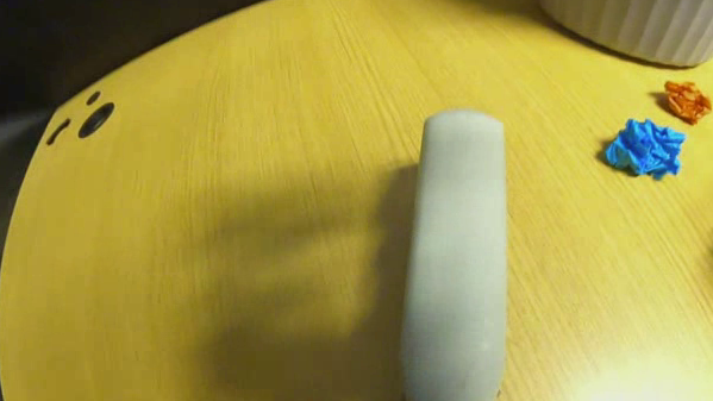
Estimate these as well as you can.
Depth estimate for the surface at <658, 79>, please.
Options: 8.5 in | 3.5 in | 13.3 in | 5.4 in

8.5 in

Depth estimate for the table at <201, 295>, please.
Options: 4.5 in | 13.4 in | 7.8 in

7.8 in

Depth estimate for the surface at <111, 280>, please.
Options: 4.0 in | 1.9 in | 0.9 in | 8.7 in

8.7 in

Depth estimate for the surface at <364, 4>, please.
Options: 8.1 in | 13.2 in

13.2 in

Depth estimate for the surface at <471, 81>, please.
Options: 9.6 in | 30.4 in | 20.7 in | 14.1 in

9.6 in

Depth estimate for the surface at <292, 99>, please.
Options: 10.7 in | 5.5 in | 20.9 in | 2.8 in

10.7 in

